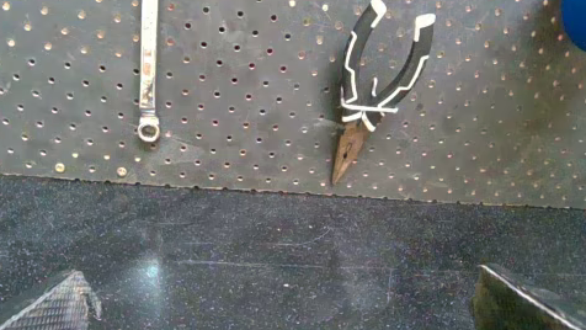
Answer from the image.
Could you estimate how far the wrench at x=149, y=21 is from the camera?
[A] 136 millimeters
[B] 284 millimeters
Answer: B
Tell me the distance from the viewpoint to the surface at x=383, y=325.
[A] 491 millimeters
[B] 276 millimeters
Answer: B
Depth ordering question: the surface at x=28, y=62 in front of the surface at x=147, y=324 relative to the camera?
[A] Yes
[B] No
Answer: B
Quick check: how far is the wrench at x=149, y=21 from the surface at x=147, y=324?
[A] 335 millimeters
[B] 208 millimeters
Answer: B
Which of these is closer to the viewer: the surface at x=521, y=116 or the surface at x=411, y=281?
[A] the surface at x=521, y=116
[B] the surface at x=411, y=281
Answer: B
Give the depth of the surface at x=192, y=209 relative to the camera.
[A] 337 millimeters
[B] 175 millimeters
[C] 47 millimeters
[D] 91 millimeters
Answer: A
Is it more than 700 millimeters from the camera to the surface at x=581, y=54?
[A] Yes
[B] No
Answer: B
